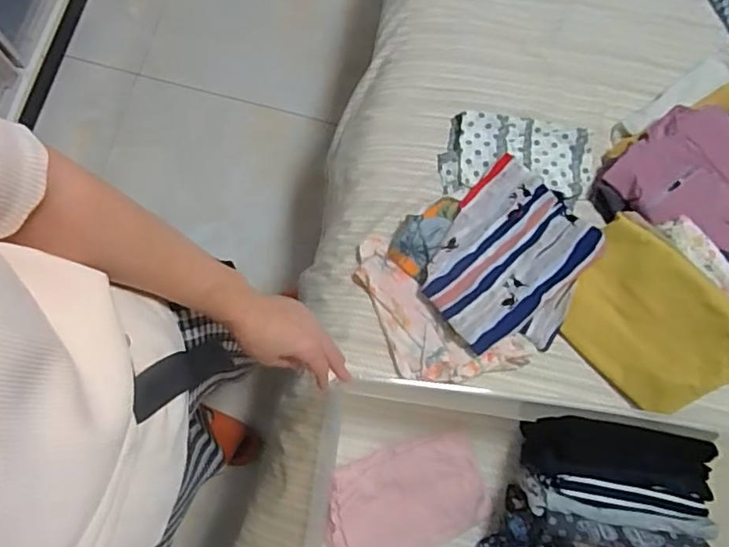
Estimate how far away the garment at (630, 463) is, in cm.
79.9
